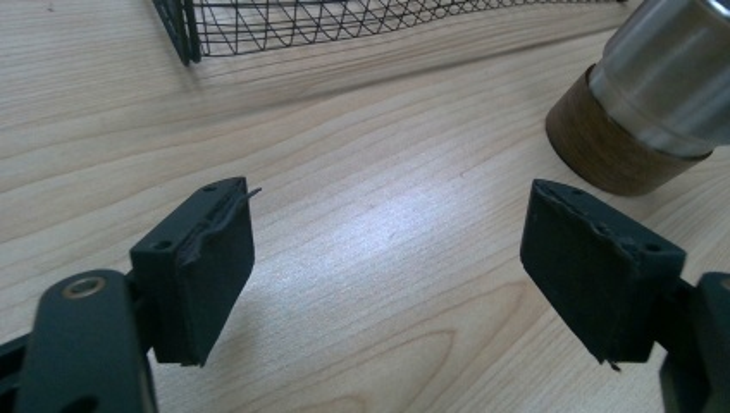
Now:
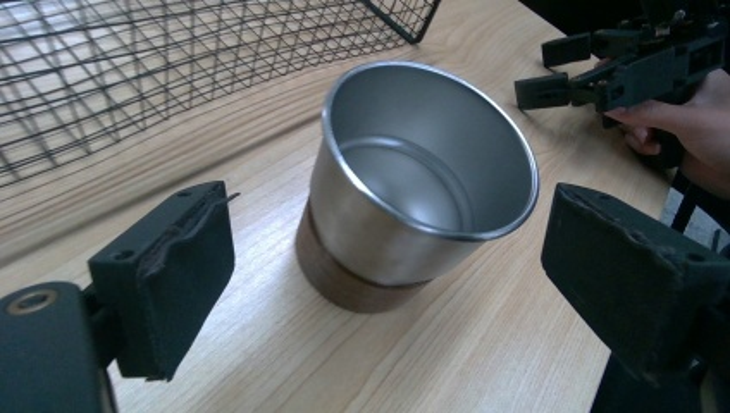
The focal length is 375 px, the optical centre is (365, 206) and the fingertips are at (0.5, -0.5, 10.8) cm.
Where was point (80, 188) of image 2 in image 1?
[385, 54]
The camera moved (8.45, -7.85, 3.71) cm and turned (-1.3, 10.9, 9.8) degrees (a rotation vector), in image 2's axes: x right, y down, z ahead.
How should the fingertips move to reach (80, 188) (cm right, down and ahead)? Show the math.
Same point in image 1: (385, 54)
Lens distortion: small
Without the rotation = (385, 54) rotated by (1.3, -10.9, -9.8) degrees = (286, 47)
Shift in x = 286 - 80 = 206 px
Pixels from centre = 286 - 365 = -79 px
Depth = (focal length · move right - pixels from centre · move ahead) / shift = (375 · 8.45 - (-79) · 3.71) / 206 = (3168.75 - (-293.09)) / 206 = 3461.84 / 206 = 16.8 cm
Right of the camera = (x - centre x) · depth / focal length = (80 - 365) · 16.8 / 375 = -12.8 cm
Down from the camera = (y - centre y) · depth / focal length = (188 - 206) · 16.8 / 375 = -0.8 cm
From the fingertips = (right, down, depth) - fingertips = (-12.8, -0.8, 16.8) - (0.5, -0.5, 10.8) = (-13.3, -0.3, 6.0) cm
Between the fingers? no
